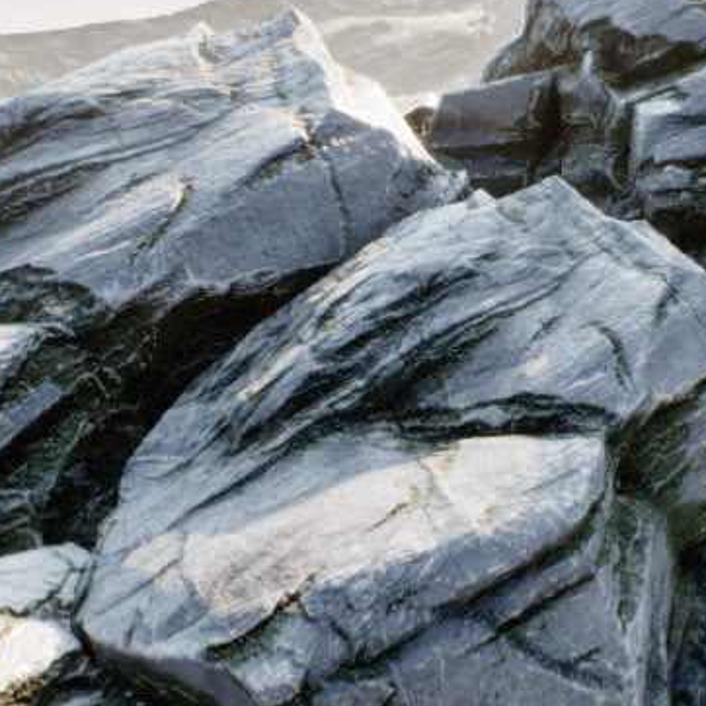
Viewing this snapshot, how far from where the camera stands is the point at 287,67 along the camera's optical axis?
12.0 meters

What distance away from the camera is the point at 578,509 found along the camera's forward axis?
13.5 feet

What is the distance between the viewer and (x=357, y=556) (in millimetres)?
4622

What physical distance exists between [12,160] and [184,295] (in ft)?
20.3

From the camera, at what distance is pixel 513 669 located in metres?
4.19

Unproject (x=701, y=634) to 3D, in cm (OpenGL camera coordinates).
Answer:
(304, -241, -545)

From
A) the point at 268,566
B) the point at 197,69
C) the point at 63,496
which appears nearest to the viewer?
the point at 268,566

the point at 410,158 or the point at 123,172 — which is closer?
the point at 410,158

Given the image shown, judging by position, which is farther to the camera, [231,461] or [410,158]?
[410,158]

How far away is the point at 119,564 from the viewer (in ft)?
21.2

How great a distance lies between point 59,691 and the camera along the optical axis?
5.89 m

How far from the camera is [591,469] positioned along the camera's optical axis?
170 inches

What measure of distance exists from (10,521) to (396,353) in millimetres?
4445

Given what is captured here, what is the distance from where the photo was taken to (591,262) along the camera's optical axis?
6.23 metres

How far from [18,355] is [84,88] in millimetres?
7616

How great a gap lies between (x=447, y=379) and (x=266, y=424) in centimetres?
197

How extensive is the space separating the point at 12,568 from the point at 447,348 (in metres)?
4.46

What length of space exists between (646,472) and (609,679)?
5.33 ft

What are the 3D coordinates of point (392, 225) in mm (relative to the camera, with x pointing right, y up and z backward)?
(633, 1968, -9313)

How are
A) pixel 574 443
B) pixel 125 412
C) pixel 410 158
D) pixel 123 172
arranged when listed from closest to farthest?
pixel 574 443
pixel 125 412
pixel 410 158
pixel 123 172

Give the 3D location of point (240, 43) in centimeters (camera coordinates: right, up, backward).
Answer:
(-253, 709, -1386)

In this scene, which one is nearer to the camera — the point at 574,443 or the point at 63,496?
the point at 574,443

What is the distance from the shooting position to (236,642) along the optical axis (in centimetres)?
453
